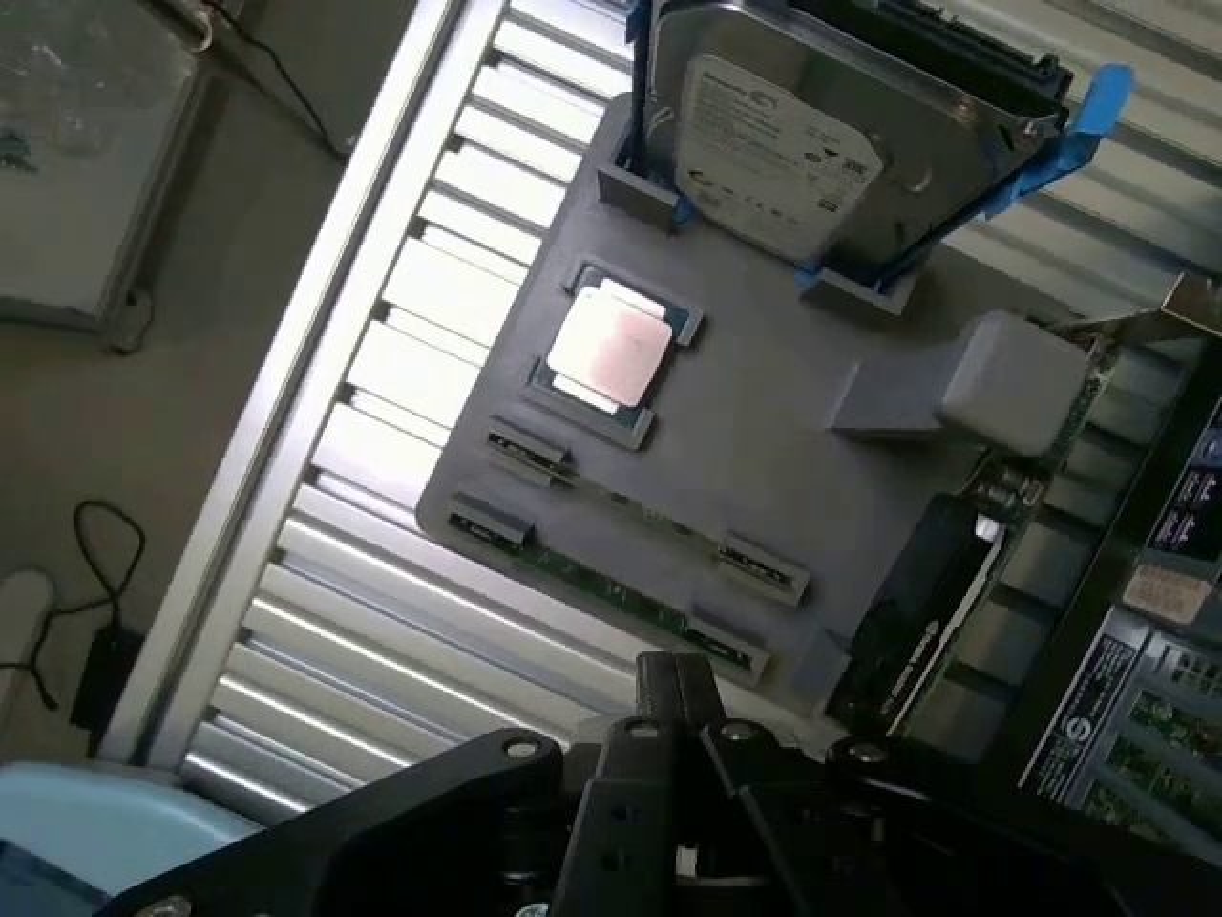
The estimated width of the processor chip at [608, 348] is four centimetres.
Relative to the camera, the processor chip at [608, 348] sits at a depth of thirty-one centimetres.
